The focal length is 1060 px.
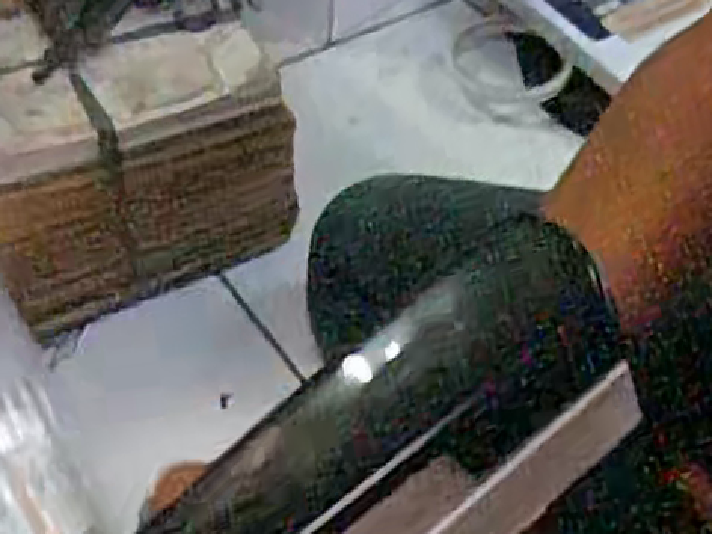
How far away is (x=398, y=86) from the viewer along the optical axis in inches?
28.30

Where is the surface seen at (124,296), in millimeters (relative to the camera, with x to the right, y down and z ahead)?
(-127, 16, 593)

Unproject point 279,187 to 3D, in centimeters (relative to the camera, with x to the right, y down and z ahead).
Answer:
(-4.2, -4.4, 59.4)

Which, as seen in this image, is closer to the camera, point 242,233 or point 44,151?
point 44,151

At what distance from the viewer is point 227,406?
558 mm

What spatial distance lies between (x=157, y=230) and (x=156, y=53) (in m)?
0.10

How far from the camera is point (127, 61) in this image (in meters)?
0.53

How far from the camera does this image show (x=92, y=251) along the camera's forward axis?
55.7cm

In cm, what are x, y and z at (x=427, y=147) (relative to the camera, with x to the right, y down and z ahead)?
(4.9, -8.2, 71.8)

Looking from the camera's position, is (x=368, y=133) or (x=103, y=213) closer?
(x=103, y=213)

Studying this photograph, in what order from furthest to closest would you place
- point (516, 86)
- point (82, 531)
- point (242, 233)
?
point (516, 86)
point (242, 233)
point (82, 531)

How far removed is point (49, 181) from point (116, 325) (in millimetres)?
105

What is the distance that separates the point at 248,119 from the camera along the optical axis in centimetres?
53.6

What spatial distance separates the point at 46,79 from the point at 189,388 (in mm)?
173

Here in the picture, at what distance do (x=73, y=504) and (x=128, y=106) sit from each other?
0.602 ft

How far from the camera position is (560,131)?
720 millimetres

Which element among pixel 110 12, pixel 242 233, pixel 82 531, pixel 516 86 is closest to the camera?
pixel 82 531

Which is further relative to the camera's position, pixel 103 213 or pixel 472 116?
pixel 472 116

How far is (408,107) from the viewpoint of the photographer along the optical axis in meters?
0.71

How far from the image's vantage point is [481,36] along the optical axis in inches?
29.18

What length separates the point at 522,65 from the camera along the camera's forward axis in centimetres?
71.3

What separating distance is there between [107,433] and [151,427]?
2.2 cm

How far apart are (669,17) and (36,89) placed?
0.42 metres
